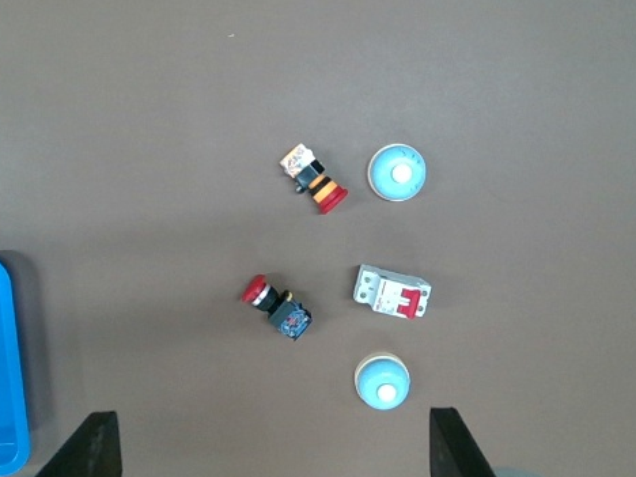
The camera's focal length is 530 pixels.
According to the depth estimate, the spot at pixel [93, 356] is 62 cm from the camera.
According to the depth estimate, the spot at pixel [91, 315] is 61 cm from the camera.
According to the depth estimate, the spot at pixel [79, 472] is 12 cm from the camera.
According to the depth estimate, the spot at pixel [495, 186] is 60 cm from the camera.
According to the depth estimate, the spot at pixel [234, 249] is 60 cm from the camera.
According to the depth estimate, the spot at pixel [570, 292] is 62 cm from the camera.
